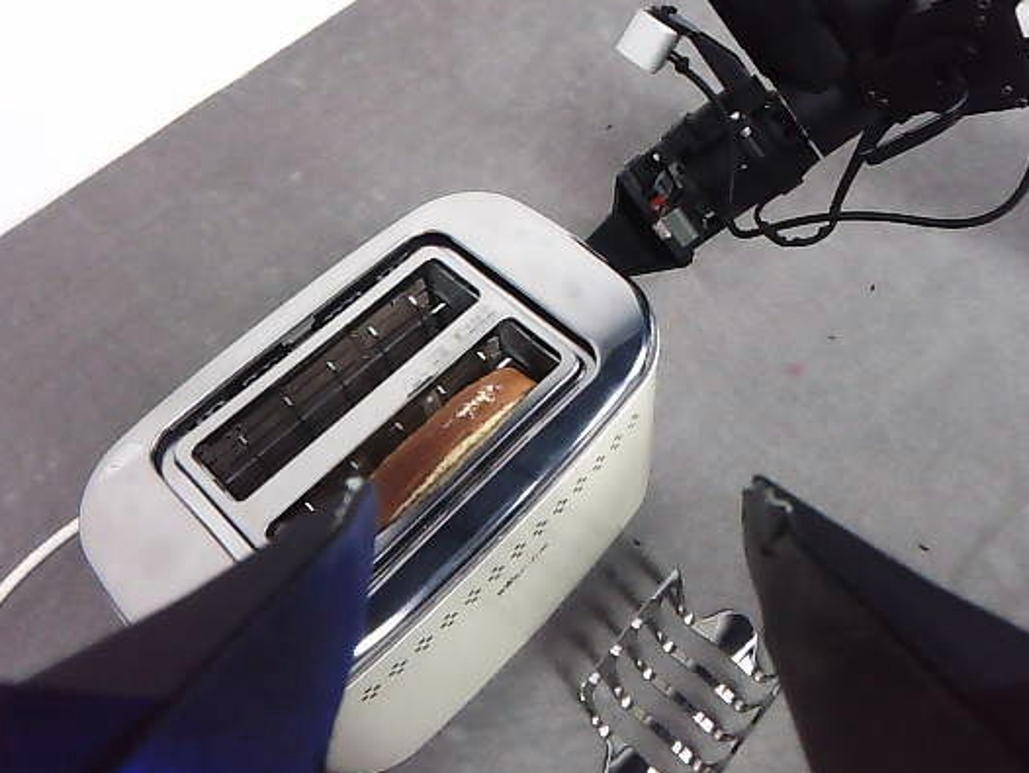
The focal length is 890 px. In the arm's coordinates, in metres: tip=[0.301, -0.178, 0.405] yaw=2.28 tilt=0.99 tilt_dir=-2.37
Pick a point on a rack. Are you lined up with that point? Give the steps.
Rack: at (675, 691)
Where the gripper would land if it went straight down: below the picture
Error right in the picture ~ 0.026 m
Error up in the picture ~ 0.072 m
Picture right, in the arm's axes = (cos(yaw), sin(yaw)) = (cos(2.28), sin(2.28)) = (-0.651, 0.759)
Picture up, in the arm's axes = (-sin(yaw), cos(yaw)) = (-0.759, -0.651)
Move = error right * picture right + error up * picture up = 0.026 * (-0.651, 0.759) + 0.072 * (-0.759, -0.651) = (-0.072, -0.027) m
Target = tip + move = (0.301, -0.178) + (-0.072, -0.027) = (0.229, -0.205) m
Length of the move = sqrt((-0.072)**2 + (-0.027)**2) = 0.077 m
Lined up (within 0.02 m)? 0.077 >= 0.02, so no
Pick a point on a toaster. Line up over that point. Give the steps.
Toaster: at (507, 368)
Where the gripper would land if it went straight down: below the picture
Error right in the picture ~ -0.043 m
Error up in the picture ~ 0.169 m
Picture right, in the arm's axes = (cos(yaw), sin(yaw)) = (cos(2.28), sin(2.28)) = (-0.651, 0.759)
Picture up, in the arm's axes = (-sin(yaw), cos(yaw)) = (-0.759, -0.651)
Move = error right * picture right + error up * picture up = -0.043 * (-0.651, 0.759) + 0.169 * (-0.759, -0.651) = (-0.100, -0.143) m
Target = tip + move = (0.301, -0.178) + (-0.100, -0.143) = (0.201, -0.321) m
Length of the move = sqrt((-0.100)**2 + (-0.143)**2) = 0.174 m
Already lined up (within 0.02 m)? 0.174 >= 0.02, so no
